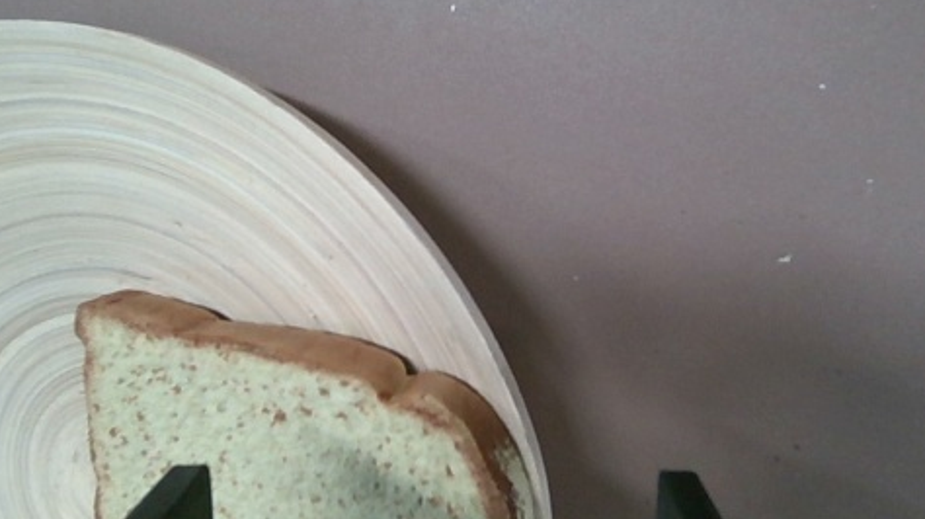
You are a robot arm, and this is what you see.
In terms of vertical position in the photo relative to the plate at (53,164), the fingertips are further down.
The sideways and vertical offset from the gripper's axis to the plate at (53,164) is 12.0 cm to the left and 6.6 cm up.
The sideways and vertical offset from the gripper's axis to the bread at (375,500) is 1.7 cm to the left and 1.4 cm down.
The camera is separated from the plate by 22.6 cm.
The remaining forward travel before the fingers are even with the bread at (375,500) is 2.0 cm.
